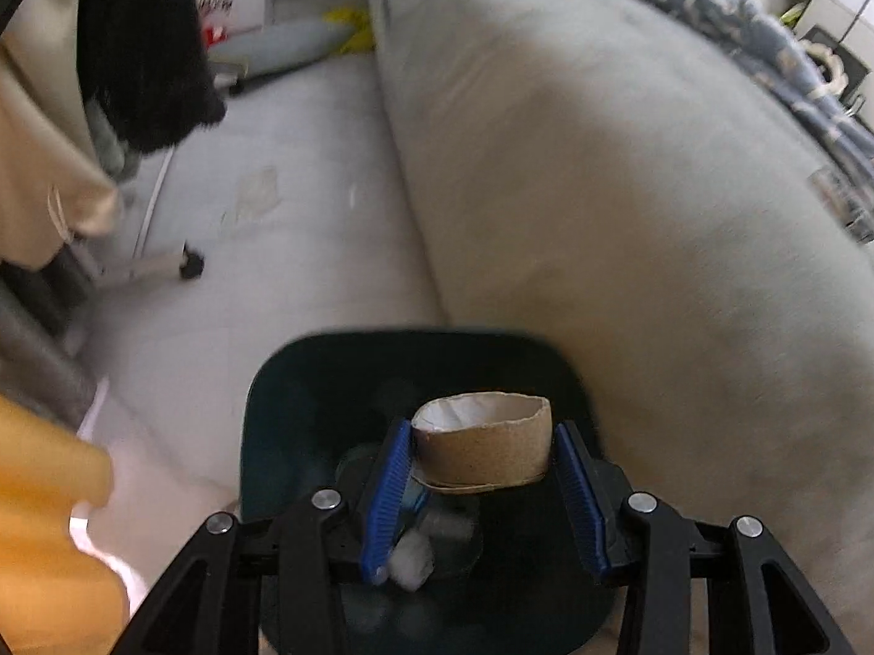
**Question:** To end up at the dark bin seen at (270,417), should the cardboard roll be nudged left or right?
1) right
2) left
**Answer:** 2

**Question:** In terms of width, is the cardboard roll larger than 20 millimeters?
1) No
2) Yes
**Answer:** 2

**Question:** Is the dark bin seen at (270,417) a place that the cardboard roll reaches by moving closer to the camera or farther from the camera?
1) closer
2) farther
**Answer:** 2

